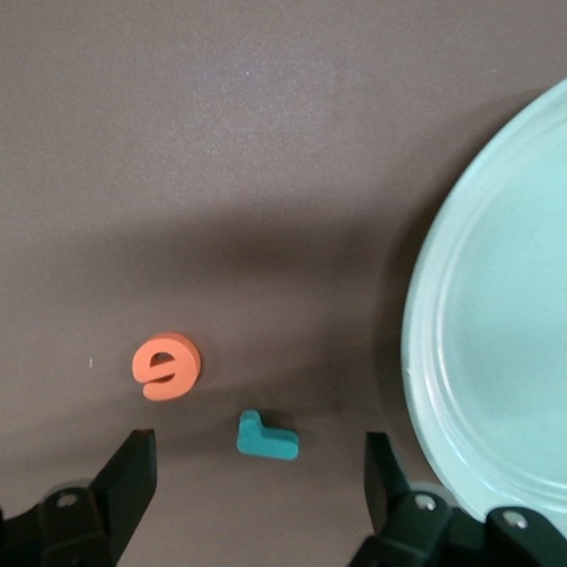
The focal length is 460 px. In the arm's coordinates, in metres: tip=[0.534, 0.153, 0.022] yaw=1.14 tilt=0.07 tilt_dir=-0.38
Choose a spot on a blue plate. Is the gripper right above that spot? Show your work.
Blue plate: pixel (535, 325)
Where the gripper would land: (266, 416)
Gap right in the image: about 0.109 m
Gap up in the image: about 0.038 m
Image right, in the arm's axes = (cos(yaw), sin(yaw)) = (cos(1.14), sin(1.14)) = (0.418, 0.909)
Image up, in the arm's axes = (-sin(yaw), cos(yaw)) = (-0.909, 0.418)
Move = gap right * image right + gap up * image up = 0.109 * (0.418, 0.909) + 0.038 * (-0.909, 0.418) = (0.011, 0.115) m
Target = tip + move = (0.534, 0.153) + (0.011, 0.115) = (0.545, 0.268) m
Distance to move = sqrt(0.011^2 + 0.115^2) = 0.116 m
Lined up (within 0.02 m)? 0.116 >= 0.02, so no
